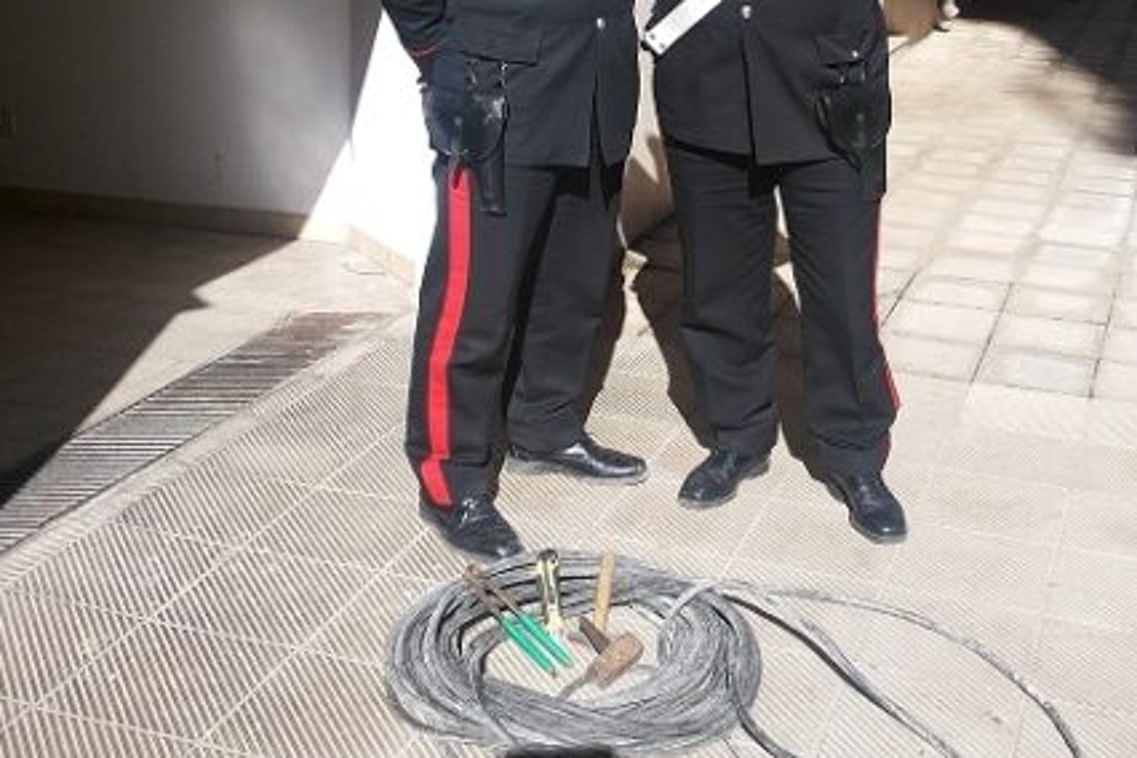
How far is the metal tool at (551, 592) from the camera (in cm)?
315.8
